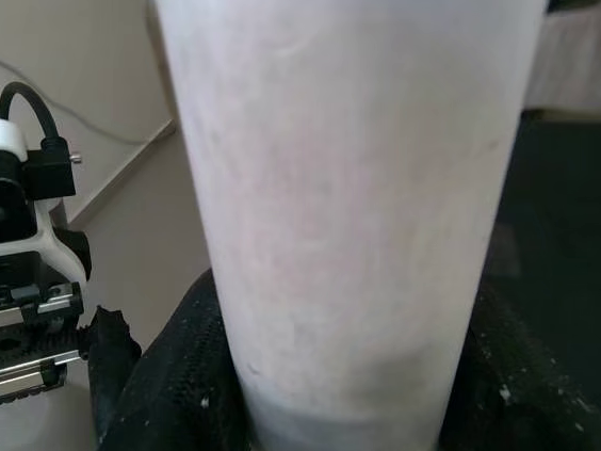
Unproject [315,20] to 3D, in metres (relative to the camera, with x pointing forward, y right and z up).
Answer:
(0.041, 0.002, 0.020)

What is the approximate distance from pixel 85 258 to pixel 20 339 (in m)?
0.037

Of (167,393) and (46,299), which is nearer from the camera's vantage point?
(167,393)

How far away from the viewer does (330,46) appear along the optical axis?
42mm

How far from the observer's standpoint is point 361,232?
49mm

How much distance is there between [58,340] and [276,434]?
13.8 cm

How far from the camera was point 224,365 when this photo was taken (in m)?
0.063

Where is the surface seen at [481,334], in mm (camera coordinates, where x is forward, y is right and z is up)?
(64, 27, -16)

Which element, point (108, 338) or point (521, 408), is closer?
point (521, 408)

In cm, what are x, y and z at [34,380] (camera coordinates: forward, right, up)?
(16.2, -10.1, -5.9)

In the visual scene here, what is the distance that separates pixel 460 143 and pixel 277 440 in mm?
49

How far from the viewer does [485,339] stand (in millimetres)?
64

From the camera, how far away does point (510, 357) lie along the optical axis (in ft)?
0.200

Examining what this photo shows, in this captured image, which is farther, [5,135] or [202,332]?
[5,135]

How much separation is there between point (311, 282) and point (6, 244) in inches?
5.54

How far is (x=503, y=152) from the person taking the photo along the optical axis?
0.053 m

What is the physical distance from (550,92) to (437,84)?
0.985m

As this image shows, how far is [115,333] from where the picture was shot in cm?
17.3

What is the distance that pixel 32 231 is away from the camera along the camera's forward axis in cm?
15.1

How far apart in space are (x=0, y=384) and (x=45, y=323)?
27 mm

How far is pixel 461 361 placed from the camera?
0.065m
